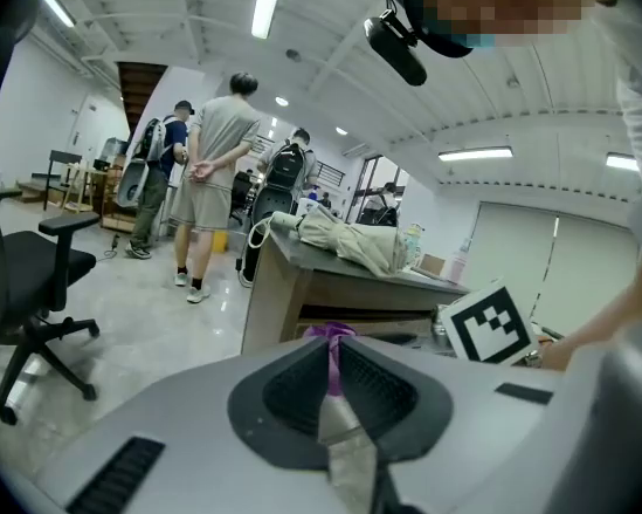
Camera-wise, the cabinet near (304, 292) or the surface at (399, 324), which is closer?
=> the cabinet near (304, 292)
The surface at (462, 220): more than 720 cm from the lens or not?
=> no
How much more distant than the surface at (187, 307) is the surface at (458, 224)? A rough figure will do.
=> approximately 240 cm
